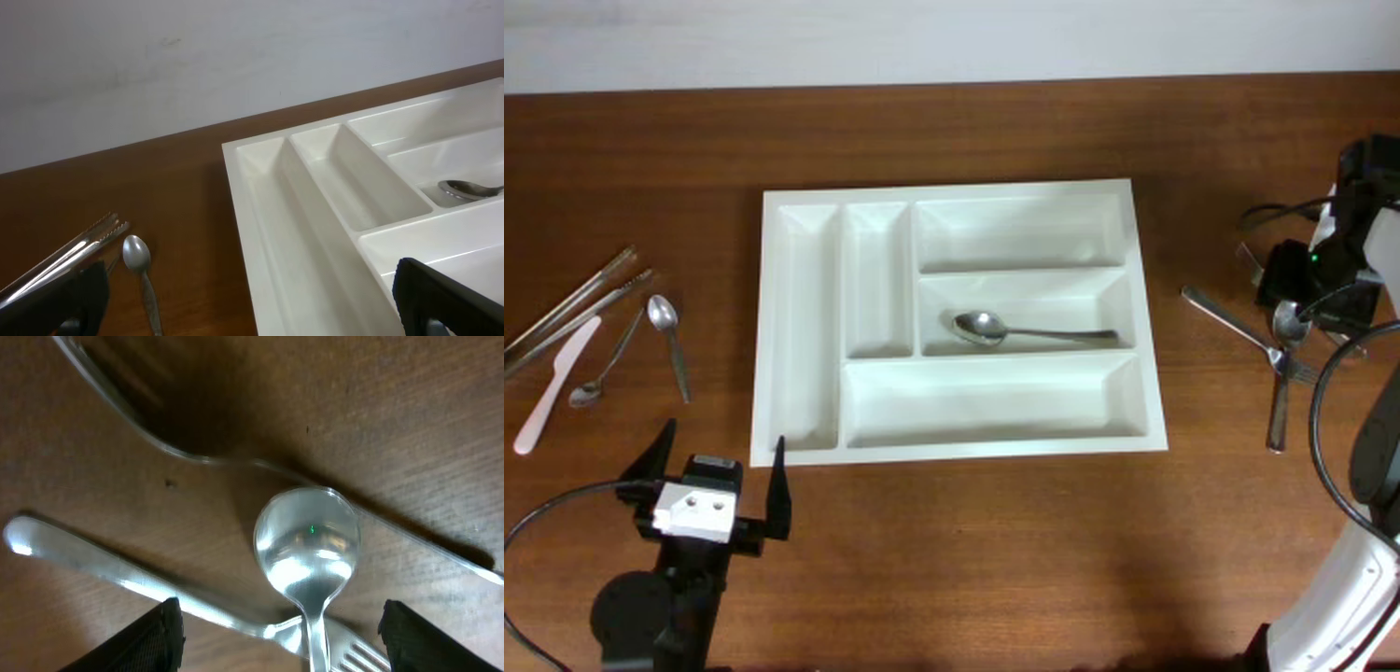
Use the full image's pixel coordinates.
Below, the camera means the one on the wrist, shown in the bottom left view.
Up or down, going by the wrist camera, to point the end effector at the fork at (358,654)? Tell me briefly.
Down in the wrist-cam view.
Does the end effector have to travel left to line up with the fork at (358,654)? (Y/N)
N
